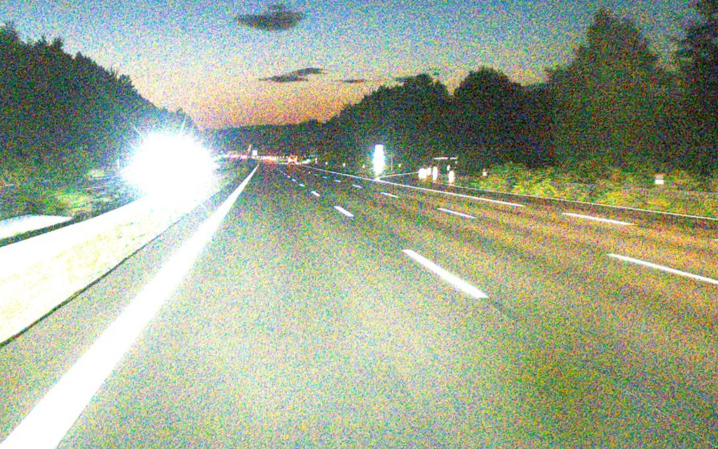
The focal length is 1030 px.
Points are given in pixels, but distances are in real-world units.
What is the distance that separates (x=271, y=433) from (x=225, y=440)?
29 centimetres

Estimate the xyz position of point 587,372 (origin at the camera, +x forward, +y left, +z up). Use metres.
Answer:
(7.98, -1.72, -1.06)

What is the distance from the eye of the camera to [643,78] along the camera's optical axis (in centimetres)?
6181

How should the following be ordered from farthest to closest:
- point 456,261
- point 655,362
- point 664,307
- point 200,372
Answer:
point 456,261, point 664,307, point 655,362, point 200,372

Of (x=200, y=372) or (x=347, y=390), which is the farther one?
(x=200, y=372)

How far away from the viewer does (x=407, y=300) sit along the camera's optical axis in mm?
11901

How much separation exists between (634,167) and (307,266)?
130 feet

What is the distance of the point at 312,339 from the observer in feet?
30.2

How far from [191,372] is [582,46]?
57.0 metres

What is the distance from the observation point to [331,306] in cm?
1133

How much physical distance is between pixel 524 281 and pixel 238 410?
27.2 feet

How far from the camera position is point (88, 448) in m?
5.62

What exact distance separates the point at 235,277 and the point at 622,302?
5.10m

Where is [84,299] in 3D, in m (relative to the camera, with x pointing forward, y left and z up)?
(11.52, 3.11, -0.82)

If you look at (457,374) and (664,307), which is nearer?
(457,374)

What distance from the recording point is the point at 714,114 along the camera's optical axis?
1757 inches

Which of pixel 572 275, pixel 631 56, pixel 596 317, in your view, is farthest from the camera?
pixel 631 56

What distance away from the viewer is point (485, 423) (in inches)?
253

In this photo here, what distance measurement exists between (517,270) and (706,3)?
32446 millimetres

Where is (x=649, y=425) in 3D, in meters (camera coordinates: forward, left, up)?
(6.51, -1.77, -1.17)

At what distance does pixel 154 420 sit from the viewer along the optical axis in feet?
20.5

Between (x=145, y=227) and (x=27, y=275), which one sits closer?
(x=27, y=275)

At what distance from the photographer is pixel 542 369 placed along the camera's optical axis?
8.10m
